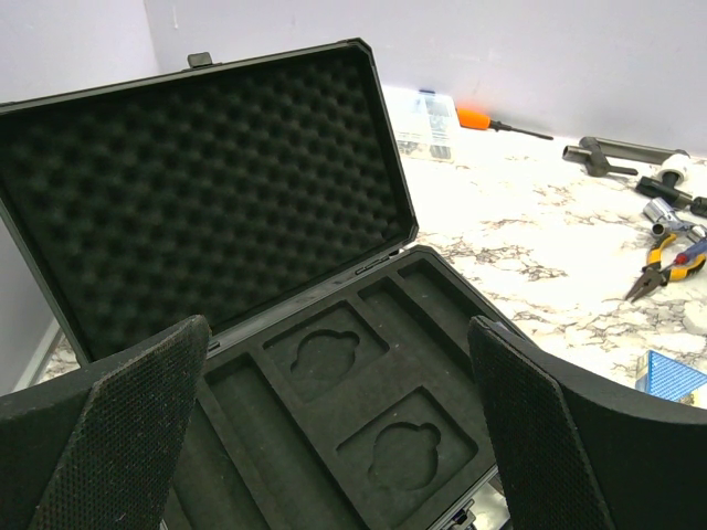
Estimate how far point [70, 187] lies from the tray at pixel [354, 430] in the physical scene. Roughly is fine. Answer in a sentence. The distance of the tray at pixel [354, 430] from point [70, 187] is about 28 centimeters.
So how much further back is point [409, 147] than the tray at pixel [354, 430], then? Roughly is fine. Answer in a sentence. The camera's distance to point [409, 147] is greater than its distance to the tray at pixel [354, 430] by 33 centimeters.
Who's farther from the camera here, point [146, 405] or point [580, 233]? Answer in a sentence. Measured from the camera, the farther of point [146, 405] and point [580, 233] is point [580, 233].
